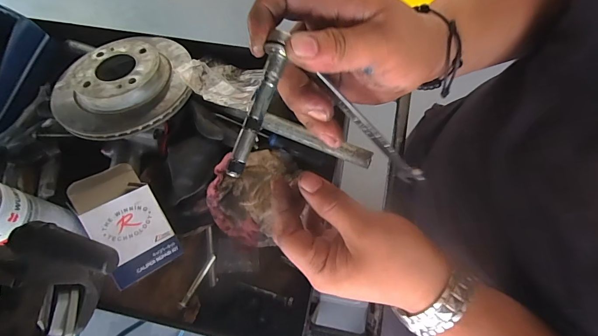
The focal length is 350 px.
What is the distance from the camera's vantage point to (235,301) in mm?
487

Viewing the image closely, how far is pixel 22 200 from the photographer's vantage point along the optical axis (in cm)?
38.9

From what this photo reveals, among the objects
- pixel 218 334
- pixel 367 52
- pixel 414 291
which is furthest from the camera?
pixel 218 334

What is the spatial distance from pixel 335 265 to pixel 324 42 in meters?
0.14

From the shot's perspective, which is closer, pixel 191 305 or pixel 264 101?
pixel 264 101

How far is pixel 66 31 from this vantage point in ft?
2.11

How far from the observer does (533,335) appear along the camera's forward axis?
9.28 inches

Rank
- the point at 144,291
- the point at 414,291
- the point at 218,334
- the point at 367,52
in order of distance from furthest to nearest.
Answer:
the point at 144,291
the point at 218,334
the point at 414,291
the point at 367,52

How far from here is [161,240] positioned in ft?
1.57

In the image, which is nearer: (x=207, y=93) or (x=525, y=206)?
(x=525, y=206)

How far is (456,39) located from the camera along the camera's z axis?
241 mm

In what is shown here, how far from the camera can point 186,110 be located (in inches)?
21.61

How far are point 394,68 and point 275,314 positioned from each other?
0.38m

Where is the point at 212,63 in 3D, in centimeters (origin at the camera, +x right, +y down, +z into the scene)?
(-15.3, -18.4, 61.0)

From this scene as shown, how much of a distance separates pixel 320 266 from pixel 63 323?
0.581ft

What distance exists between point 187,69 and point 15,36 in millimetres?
305

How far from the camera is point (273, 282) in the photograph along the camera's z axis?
0.50 meters

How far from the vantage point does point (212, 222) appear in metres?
0.53

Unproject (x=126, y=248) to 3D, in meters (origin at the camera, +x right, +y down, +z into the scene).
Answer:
(-0.228, 0.106, 0.456)

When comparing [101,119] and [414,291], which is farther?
[101,119]

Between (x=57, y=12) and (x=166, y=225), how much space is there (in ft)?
5.63

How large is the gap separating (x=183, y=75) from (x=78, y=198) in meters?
0.23

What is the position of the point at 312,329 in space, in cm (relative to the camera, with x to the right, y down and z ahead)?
(1.8, 21.7, 46.4)
